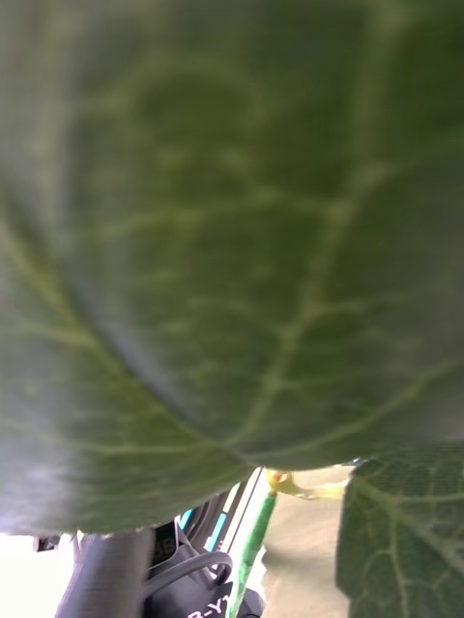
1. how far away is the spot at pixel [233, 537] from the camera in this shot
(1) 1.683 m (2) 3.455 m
1
